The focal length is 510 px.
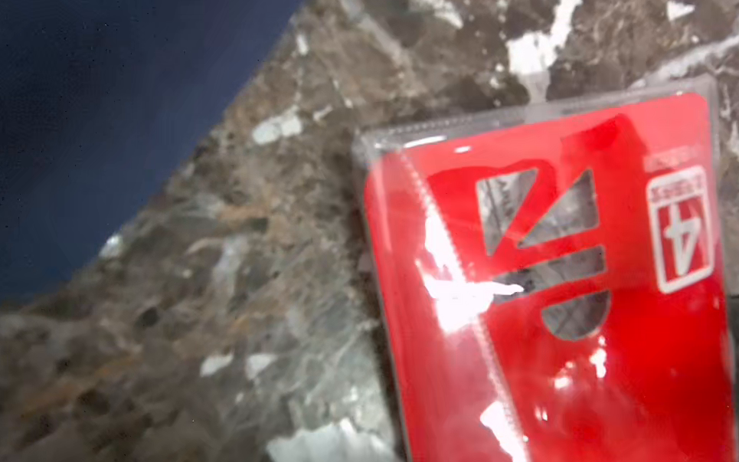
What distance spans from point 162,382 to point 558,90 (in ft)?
0.301

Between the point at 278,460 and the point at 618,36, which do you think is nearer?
the point at 278,460

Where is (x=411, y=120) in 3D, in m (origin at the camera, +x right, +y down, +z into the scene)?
(0.008, -0.019, 0.096)

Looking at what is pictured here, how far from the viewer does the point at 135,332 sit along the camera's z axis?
0.081 meters

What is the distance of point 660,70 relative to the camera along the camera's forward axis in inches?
4.71

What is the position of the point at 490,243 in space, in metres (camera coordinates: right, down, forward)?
(0.021, 0.002, 0.087)

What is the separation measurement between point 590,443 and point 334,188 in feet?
0.221

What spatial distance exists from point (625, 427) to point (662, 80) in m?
0.078

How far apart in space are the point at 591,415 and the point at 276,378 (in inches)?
2.36

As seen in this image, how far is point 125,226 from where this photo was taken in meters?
0.080

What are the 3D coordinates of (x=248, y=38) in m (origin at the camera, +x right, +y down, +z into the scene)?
(-0.019, -0.029, 0.085)

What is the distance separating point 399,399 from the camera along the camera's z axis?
92 mm

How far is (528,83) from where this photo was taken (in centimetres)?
10.5

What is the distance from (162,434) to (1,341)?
0.025m

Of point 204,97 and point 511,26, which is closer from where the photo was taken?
point 204,97

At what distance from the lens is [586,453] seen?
0.096 meters

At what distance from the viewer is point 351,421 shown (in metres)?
0.093

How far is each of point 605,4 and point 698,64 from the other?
0.034 m

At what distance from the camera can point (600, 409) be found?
9.6 cm

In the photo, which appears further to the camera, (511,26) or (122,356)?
(511,26)

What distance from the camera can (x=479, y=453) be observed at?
0.298ft
